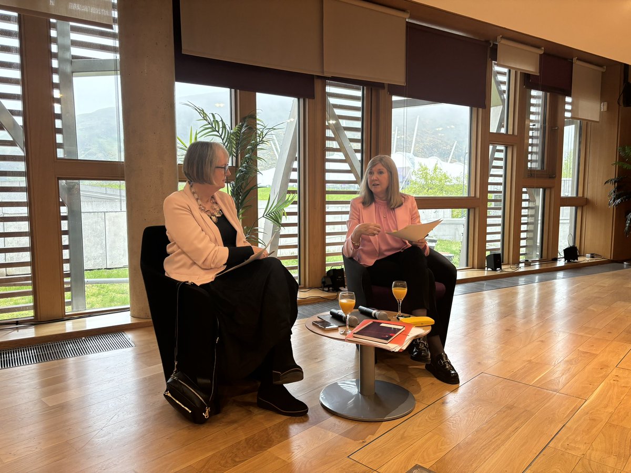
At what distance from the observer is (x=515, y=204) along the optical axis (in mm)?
6488

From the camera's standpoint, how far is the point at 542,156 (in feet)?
22.3

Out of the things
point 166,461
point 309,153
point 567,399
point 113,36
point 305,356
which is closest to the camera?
point 166,461

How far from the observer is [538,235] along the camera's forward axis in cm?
705

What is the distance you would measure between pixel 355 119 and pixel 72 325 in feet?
11.0

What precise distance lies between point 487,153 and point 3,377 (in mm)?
5590

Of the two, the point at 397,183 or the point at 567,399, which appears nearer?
the point at 567,399

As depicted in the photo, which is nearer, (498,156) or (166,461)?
(166,461)

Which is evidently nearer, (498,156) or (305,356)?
(305,356)

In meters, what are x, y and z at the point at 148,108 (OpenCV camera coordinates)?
(-1.26, -0.97, 3.57)

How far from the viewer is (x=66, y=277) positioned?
373 centimetres

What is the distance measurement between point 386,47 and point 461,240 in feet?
8.90

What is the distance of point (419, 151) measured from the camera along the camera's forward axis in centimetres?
570

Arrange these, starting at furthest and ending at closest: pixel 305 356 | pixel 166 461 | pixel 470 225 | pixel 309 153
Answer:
1. pixel 470 225
2. pixel 309 153
3. pixel 305 356
4. pixel 166 461

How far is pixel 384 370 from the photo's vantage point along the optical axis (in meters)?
2.79

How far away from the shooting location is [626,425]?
2109 mm

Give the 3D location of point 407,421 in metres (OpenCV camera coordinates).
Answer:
(0.41, 0.83, 2.14)

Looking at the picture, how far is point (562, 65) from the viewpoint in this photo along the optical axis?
22.0ft

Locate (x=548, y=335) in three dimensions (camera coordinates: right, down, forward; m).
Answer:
(1.71, 0.73, 3.48)

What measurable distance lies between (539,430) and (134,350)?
7.89ft

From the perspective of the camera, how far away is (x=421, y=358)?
9.65ft

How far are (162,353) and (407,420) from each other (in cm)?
121

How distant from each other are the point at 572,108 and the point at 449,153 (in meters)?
2.41
